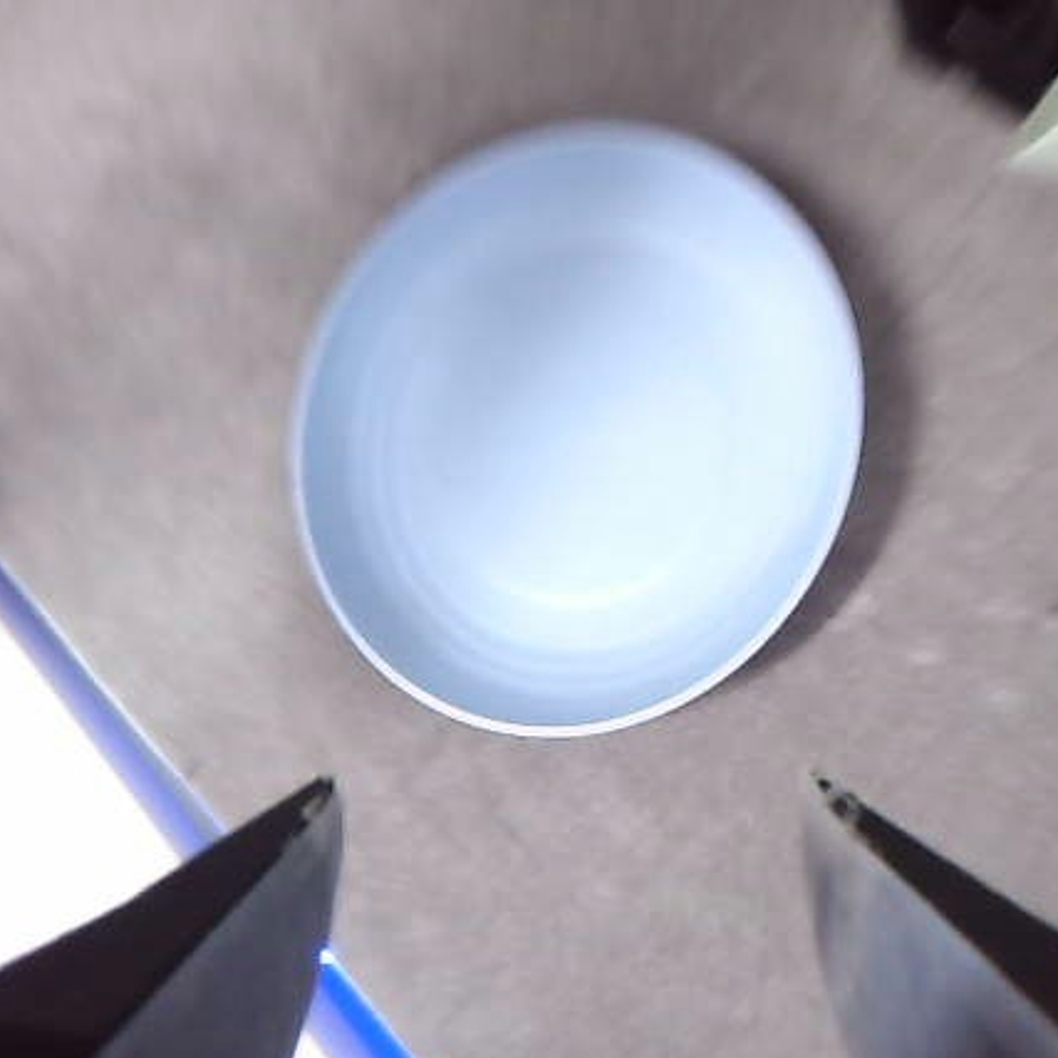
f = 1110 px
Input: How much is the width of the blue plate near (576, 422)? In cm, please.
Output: It measures about 20 centimeters.
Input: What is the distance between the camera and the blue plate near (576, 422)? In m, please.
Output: I'd say 0.38 meters.
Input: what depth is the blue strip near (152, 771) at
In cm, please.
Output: Its depth is about 44 centimeters.
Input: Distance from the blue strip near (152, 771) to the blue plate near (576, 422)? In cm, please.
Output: Around 22 centimeters.
